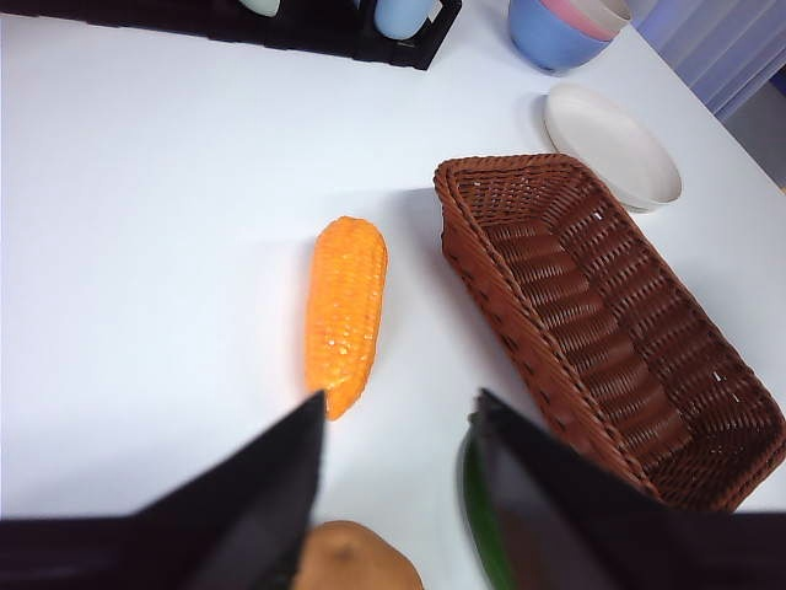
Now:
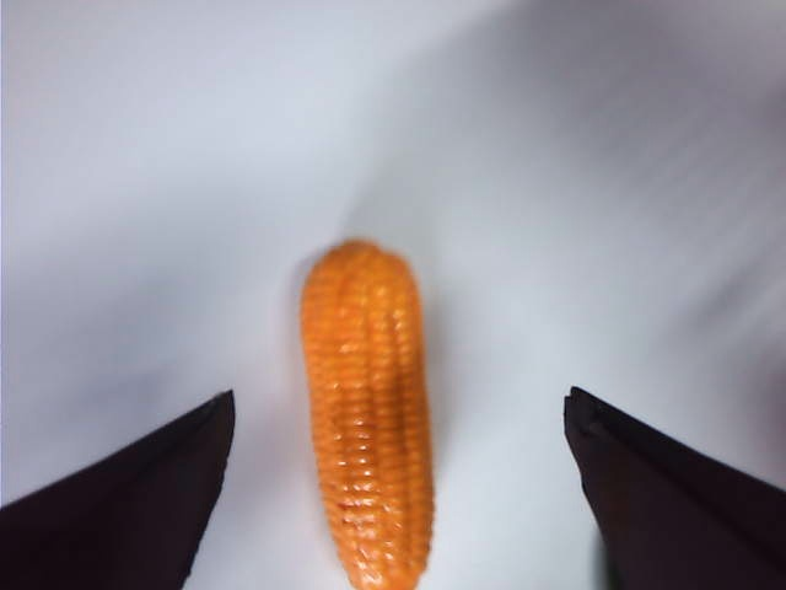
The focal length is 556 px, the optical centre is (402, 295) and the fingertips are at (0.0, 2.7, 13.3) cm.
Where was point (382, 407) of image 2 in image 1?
[360, 289]
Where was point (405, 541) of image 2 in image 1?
[358, 363]
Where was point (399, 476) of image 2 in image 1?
[363, 326]
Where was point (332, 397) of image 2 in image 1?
[330, 278]
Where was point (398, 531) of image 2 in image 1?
[356, 356]
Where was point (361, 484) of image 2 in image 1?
[340, 324]
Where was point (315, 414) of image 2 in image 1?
[314, 291]
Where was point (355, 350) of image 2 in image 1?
[351, 258]
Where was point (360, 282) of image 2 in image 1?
[360, 229]
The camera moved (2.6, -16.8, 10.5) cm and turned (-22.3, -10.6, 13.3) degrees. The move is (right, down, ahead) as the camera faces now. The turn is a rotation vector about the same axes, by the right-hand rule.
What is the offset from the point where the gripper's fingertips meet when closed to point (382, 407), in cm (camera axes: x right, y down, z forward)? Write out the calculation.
Same point in image 1: (360, 289)
Lens distortion: small
Corrected for the turn = (360, 289) rotated by (22.3, 10.6, -13.3) degrees = (437, 60)
Disparity in y = 60 - 407 = -347 px
Pixels from centre = 60 - 295 = -235 px
Depth = (focal length * move down - pixels from centre * move ahead) / disparity = (556 * (-16.8) - (-235) * 10.5) / (-347) = (-9340.8 - (-2467.5)) / (-347) = -6873.3 / (-347) = 19.8 cm
Right of the camera = (x - centre x) * depth / focal length = (382 - 402) * 19.8 / 556 = -0.7 cm
Down from the camera = (y - centre y) * depth / focal length = (407 - 295) * 19.8 / 556 = 4.0 cm
Offset = (right, down, depth) - fingertips = (-0.7, 4.0, 19.8) - (0.0, 2.7, 13.3) = (-0.7, 1.3, 6.5) cm
Is that point where the fingertips would close? no
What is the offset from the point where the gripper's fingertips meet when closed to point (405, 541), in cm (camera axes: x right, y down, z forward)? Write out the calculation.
Same point in image 1: (358, 363)
Lens distortion: small
Corrected for the turn = (358, 363) rotated by (22.3, 10.6, -13.3) degrees = (453, 140)
Disparity in y = 140 - 541 = -401 px
Pixels from centre = 140 - 295 = -155 px
Depth = (focal length * move down - pixels from centre * move ahead) / disparity = (556 * (-16.8) - (-155) * 10.5) / (-401) = (-9340.8 - (-1627.5)) / (-401) = -7713.3 / (-401) = 19.2 cm
Right of the camera = (x - centre x) * depth / focal length = (405 - 402) * 19.2 / 556 = 0.1 cm
Down from the camera = (y - centre y) * depth / focal length = (541 - 295) * 19.2 / 556 = 8.5 cm
Offset = (right, down, depth) - fingertips = (0.1, 8.5, 19.2) - (0.0, 2.7, 13.3) = (0.1, 5.8, 5.9) cm
Is that point where the fingertips would close? no
